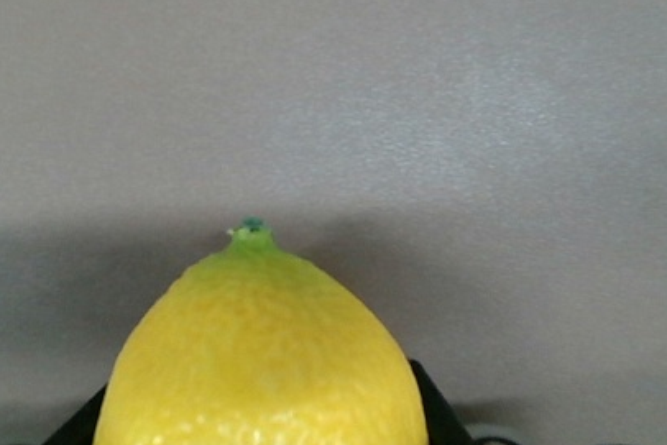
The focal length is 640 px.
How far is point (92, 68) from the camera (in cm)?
15.4
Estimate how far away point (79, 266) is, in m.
0.151
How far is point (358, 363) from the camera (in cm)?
10.7
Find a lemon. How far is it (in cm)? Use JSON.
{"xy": [263, 417], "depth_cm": 9.6}
